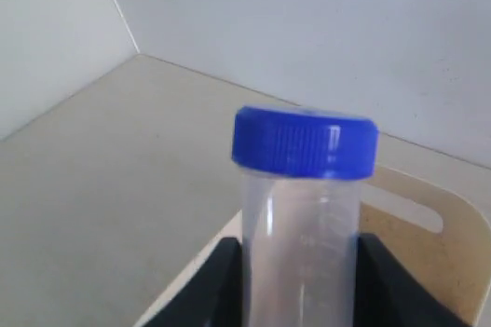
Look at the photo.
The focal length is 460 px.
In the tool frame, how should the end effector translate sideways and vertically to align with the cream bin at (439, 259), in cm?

right by 12.3; down by 15.2

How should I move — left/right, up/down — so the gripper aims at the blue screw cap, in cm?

right by 0.2; up by 3.9

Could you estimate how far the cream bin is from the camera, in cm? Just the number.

38.8

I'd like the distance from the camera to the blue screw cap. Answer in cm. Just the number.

9.5

